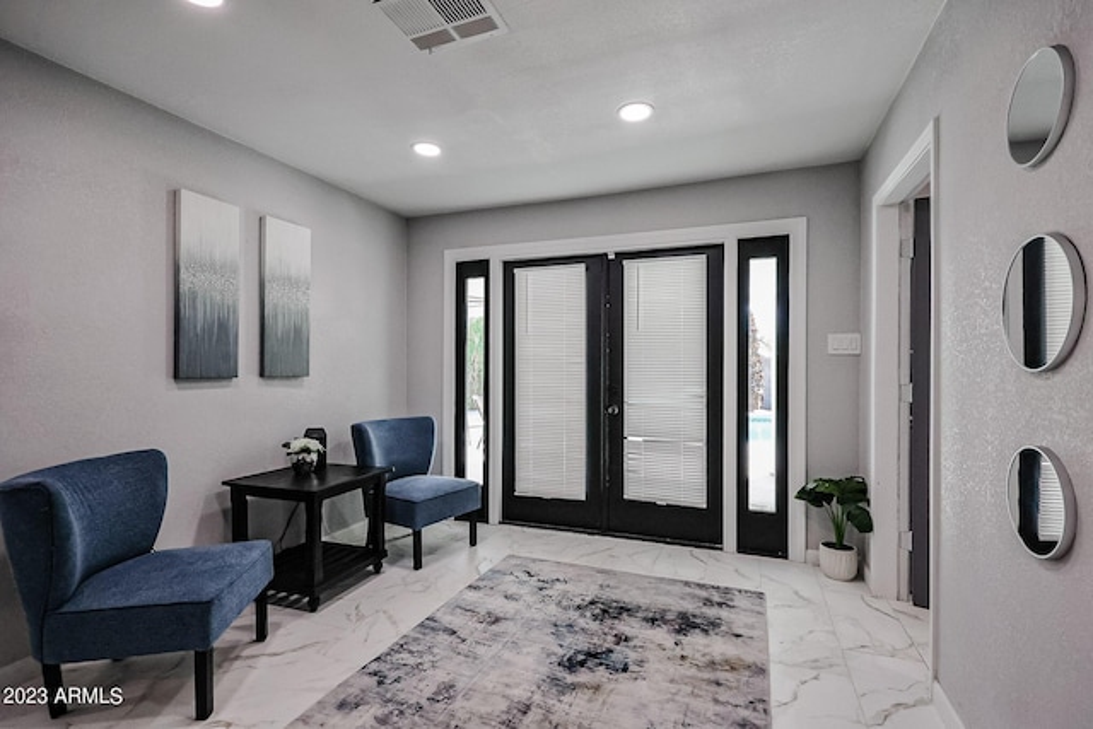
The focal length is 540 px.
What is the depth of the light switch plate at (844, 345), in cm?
336.1
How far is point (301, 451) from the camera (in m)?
3.123
